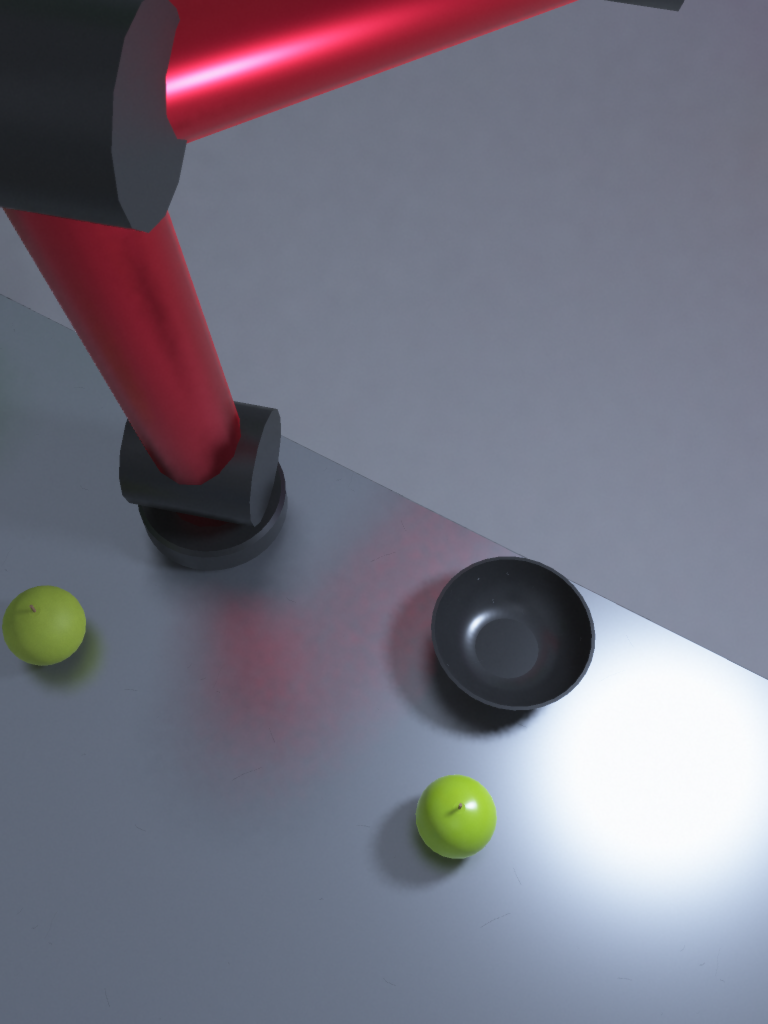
Next, the distance between the spot at <185, 221> and the bowl seen at <513, 633>. Answer in a sentence.
Answer:
The Euclidean distance from the spot at <185, 221> to the bowl seen at <513, 633> measures 147.6 cm.
Report the depth value at the bowl seen at <513, 633>. Answer in a sentence.
Answer:
The bowl seen at <513, 633> lies at roughly 90.8 cm from the camera.
Depth to the spot at <185, 221>, please. Answer in a sentence.
Answer:
The spot at <185, 221> has a depth from the camera of 210.0 cm.
I'd like the distance from the camera to the spot at <663, 459>. Answer in a sentence.
Answer:
The camera's distance to the spot at <663, 459> comes out to 185.9 cm.
